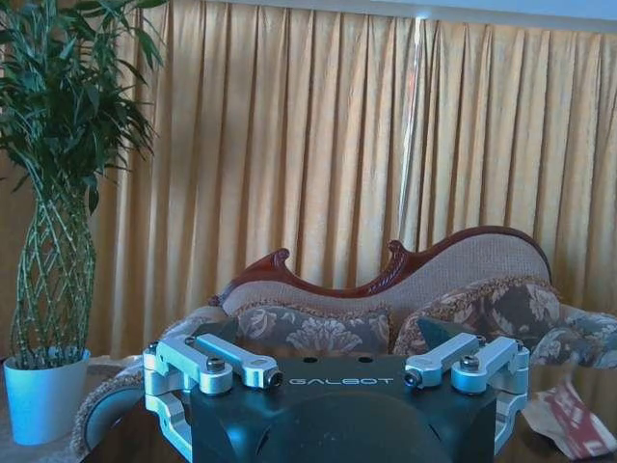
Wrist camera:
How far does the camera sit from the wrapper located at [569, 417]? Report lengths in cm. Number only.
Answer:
45.0
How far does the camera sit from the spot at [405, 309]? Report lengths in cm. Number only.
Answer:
180.5
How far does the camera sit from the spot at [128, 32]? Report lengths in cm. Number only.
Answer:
225.1
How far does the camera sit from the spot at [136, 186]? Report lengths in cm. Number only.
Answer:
237.8
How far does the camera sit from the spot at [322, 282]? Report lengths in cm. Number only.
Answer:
241.3
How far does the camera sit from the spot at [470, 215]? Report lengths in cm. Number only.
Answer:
246.7
